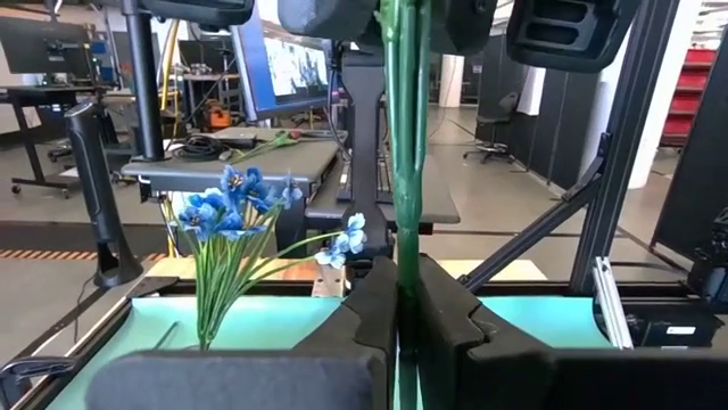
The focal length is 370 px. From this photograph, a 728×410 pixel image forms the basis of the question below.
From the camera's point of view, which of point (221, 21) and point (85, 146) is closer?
point (221, 21)

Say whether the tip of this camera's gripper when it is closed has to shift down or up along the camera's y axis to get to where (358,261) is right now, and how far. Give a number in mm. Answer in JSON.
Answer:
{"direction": "down", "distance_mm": 62}

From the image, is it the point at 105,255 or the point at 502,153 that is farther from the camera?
the point at 502,153

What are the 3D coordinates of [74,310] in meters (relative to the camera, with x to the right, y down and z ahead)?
(-1.520, 0.528, 1.891)

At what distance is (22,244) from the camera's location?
2470 millimetres

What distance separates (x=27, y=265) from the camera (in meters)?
2.252

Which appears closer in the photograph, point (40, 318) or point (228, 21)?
point (228, 21)

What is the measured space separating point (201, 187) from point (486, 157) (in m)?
4.657

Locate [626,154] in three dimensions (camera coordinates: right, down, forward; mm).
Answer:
(366, -77, 515)

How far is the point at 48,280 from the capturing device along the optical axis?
211.3cm

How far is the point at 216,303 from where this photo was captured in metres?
0.329

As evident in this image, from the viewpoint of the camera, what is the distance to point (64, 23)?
3.187 meters

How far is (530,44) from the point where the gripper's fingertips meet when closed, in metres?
0.116

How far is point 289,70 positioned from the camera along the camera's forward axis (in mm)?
947

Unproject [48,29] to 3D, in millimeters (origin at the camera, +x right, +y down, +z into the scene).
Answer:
(-2702, -1519, 3093)

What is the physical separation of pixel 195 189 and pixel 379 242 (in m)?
0.508

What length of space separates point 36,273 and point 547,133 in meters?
4.457

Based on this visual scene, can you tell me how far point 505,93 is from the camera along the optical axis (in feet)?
15.161

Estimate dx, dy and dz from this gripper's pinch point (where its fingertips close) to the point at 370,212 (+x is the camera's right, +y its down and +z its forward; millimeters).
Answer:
(-6, -13, 439)

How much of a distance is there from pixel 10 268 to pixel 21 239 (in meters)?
0.419

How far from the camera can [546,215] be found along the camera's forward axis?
1.827 ft

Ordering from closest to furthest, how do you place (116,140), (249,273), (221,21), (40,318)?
(221,21) → (249,273) → (40,318) → (116,140)

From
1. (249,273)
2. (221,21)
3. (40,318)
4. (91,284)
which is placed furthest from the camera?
(91,284)

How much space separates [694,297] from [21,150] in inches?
237.92

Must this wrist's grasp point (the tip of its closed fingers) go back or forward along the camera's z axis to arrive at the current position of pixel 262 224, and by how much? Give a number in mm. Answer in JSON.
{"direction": "forward", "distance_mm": 211}

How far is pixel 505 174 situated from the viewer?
430.7 centimetres

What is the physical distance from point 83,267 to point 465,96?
16.452 ft
